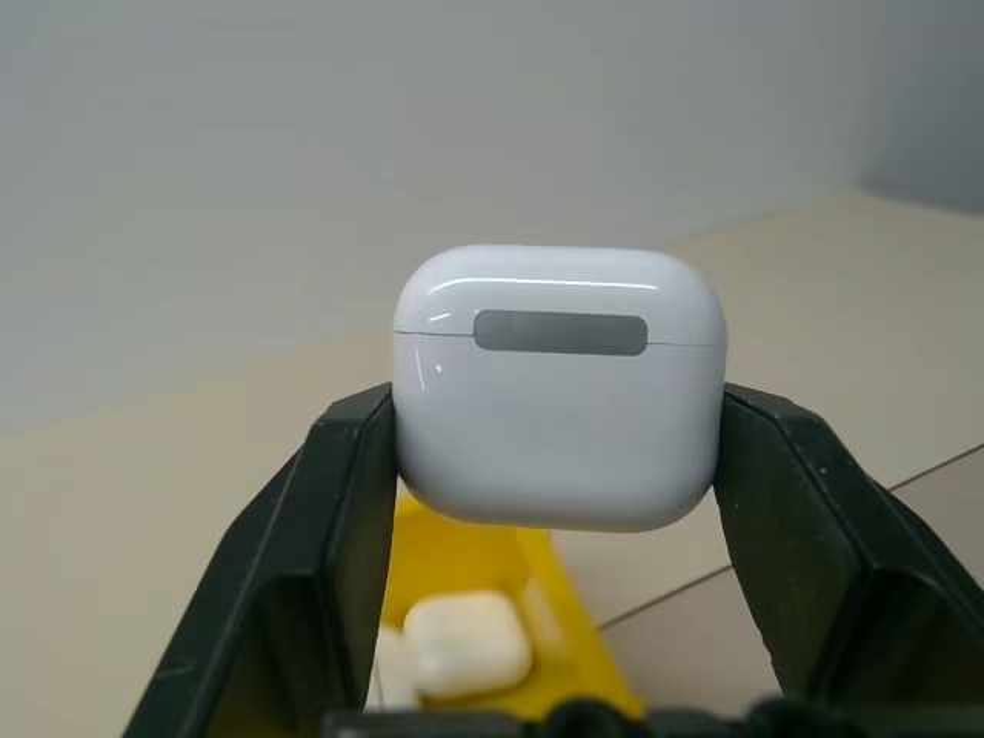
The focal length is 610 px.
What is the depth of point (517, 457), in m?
0.088
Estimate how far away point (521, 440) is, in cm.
8.8
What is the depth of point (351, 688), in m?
0.067
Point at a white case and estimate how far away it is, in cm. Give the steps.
Position in the image: (558, 372)
Endpoints: (394, 383), (721, 392)
Apparent span = √((721 - 394)² + (392 - 383)²) = 327 px
Real span ≈ 4.8 cm
Distance from the camera = focal length · real span / apparent span = 610 · 4.8 / 327 = 9.0 cm
